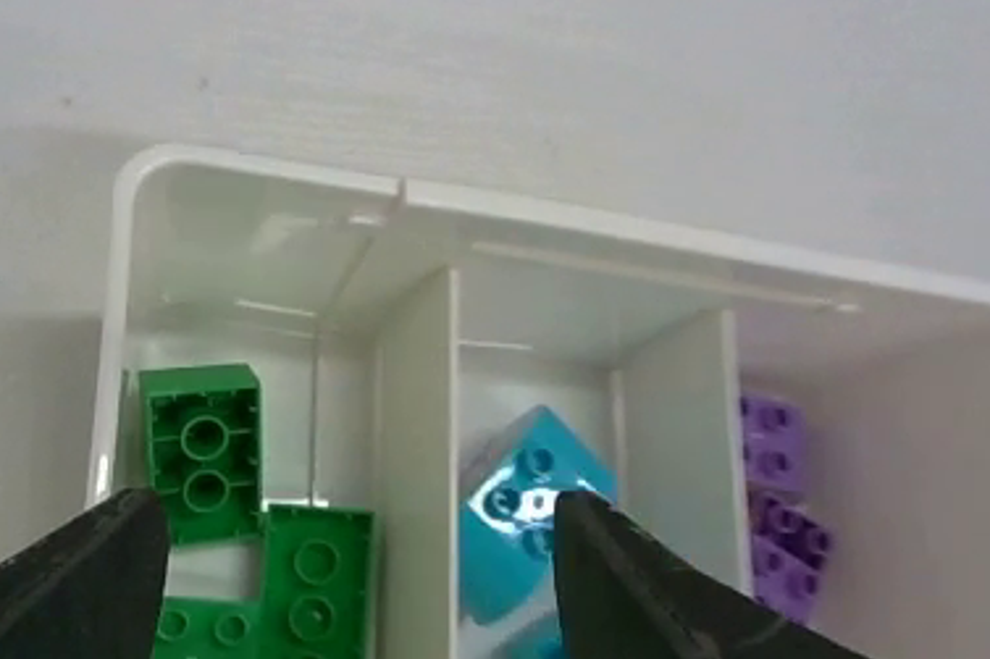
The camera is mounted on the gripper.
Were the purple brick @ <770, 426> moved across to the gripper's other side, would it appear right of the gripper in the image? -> no
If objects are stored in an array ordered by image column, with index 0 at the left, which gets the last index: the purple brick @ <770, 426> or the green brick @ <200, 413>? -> the purple brick
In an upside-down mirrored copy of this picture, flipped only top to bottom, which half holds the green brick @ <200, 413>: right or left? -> left
